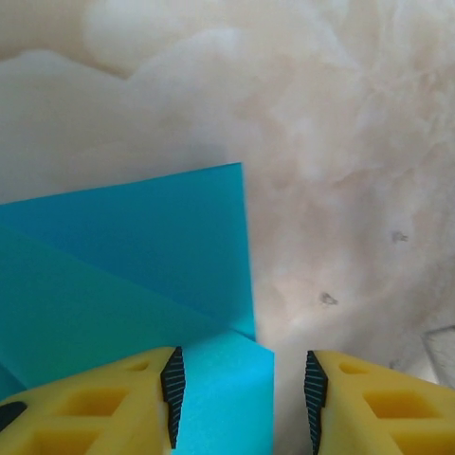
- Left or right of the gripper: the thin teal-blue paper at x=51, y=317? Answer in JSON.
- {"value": "left"}
